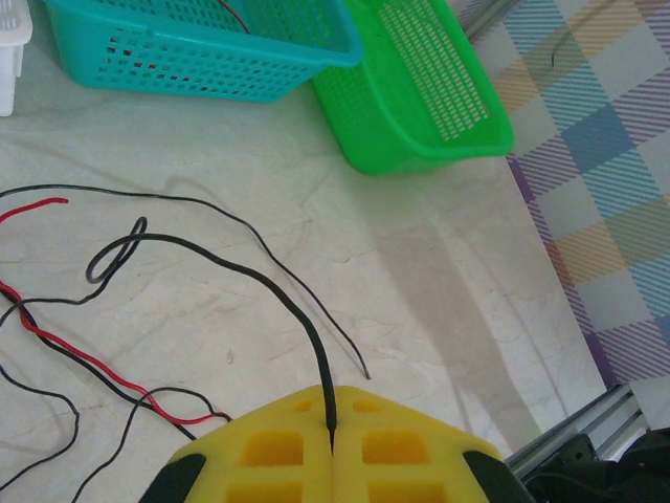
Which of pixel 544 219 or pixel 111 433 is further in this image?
pixel 544 219

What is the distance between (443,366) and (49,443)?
1.141 feet

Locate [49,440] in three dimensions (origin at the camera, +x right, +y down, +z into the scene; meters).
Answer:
(-0.157, 0.105, 0.229)

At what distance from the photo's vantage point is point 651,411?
0.654m

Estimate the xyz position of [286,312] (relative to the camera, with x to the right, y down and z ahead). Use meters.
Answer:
(-0.036, 0.051, 0.350)

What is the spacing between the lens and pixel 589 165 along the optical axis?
2.317ft

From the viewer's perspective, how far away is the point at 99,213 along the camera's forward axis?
29.2 cm

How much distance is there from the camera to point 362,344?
0.384 meters

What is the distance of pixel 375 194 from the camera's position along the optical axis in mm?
481

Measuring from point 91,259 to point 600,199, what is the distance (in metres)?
0.760

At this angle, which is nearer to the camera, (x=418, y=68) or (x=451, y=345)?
(x=451, y=345)

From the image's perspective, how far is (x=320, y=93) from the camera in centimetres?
46.6

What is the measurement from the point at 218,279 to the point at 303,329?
8.4cm

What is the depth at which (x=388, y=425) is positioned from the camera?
72 mm

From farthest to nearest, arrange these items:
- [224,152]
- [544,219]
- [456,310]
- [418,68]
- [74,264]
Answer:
[544,219] → [418,68] → [456,310] → [224,152] → [74,264]

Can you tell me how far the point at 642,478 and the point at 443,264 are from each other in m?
0.273

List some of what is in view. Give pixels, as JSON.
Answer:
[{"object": "black cable", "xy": [261, 275]}, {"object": "red cable", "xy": [94, 362]}]

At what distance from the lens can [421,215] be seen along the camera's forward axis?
518 millimetres
